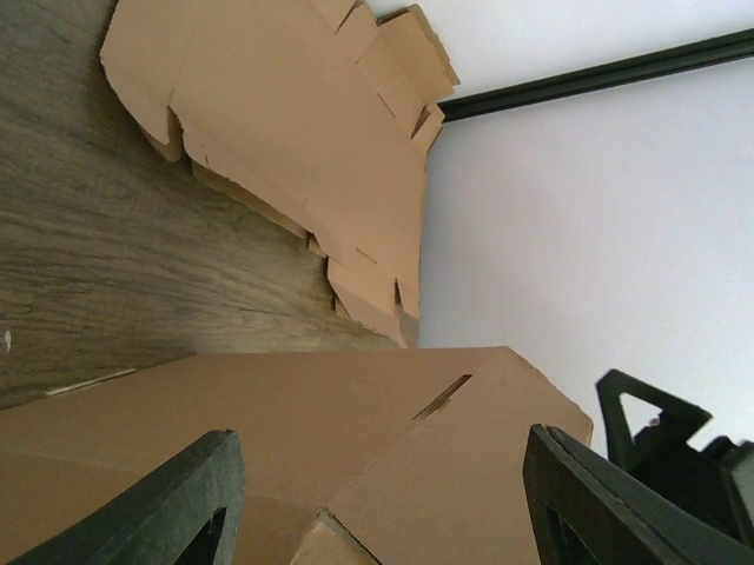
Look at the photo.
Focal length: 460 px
Suppose the wood grain at (134, 265) gets flicked horizontally so it leaves the picture as soon as possible. Does it go left or right?
=> left
Suppose the wood grain at (134, 265) and a cup placed at the exact middle of the image trade positions. Which way does the wood grain at (134, 265) travel, right or left?
=> right
